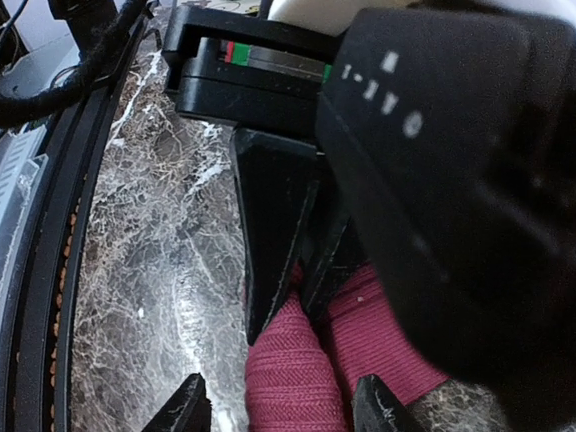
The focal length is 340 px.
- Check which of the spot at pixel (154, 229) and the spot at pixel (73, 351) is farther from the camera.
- The spot at pixel (154, 229)
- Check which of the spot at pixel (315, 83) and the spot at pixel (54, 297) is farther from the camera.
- The spot at pixel (54, 297)
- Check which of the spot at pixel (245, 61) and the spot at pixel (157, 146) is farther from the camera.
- The spot at pixel (157, 146)
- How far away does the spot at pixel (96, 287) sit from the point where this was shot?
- 160 millimeters
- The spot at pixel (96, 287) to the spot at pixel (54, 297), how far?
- 33 millimeters
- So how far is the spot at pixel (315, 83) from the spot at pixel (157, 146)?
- 176 millimeters
